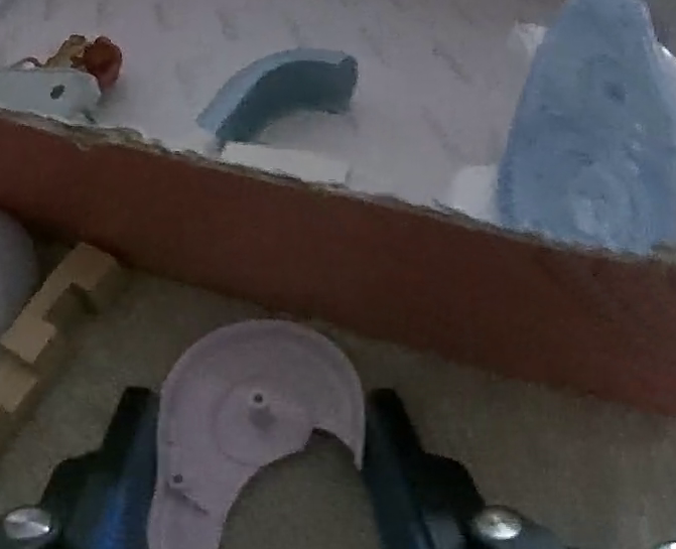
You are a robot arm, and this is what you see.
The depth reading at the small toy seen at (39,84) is 15.6 cm.
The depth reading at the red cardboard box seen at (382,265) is 11.1 cm.
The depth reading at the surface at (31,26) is 20.9 cm.
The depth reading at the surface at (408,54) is 19.6 cm.
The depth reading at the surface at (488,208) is 13.4 cm.
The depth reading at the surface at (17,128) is 10.8 cm.
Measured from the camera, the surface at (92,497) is 8.1 cm away.
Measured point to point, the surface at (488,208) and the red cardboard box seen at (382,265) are 3.7 cm apart.
